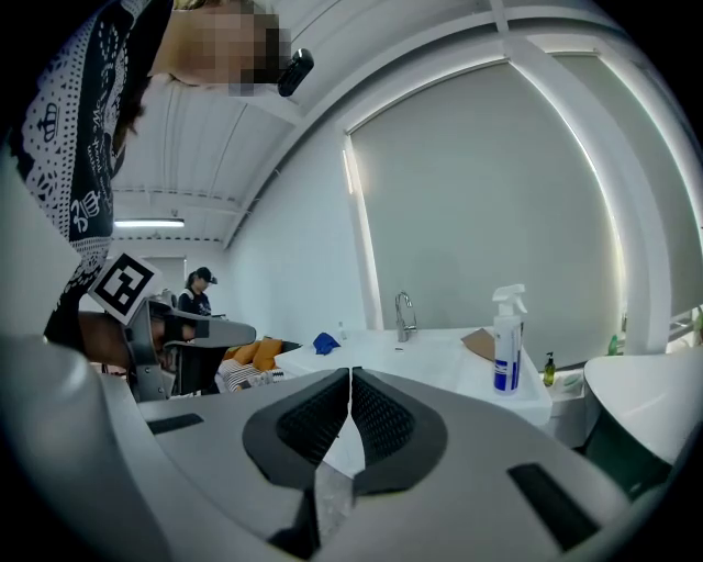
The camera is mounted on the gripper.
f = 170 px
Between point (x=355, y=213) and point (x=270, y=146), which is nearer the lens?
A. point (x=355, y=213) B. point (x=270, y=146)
A
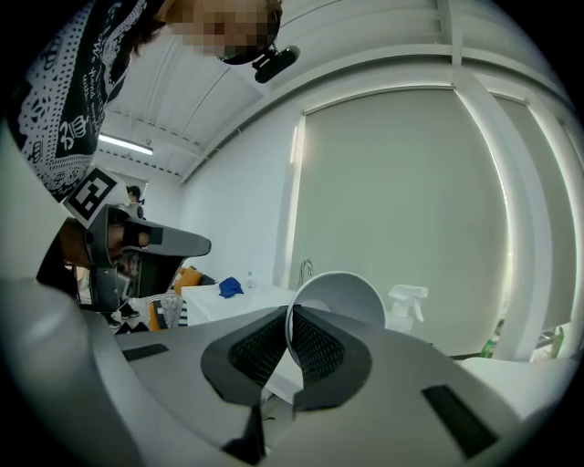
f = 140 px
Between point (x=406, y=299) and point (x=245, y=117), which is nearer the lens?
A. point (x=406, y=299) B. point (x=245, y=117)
A
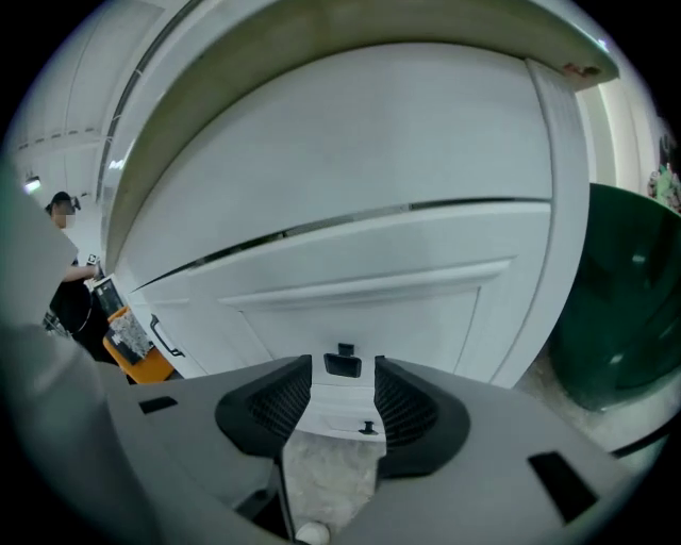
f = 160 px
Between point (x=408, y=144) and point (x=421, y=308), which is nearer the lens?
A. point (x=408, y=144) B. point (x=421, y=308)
A
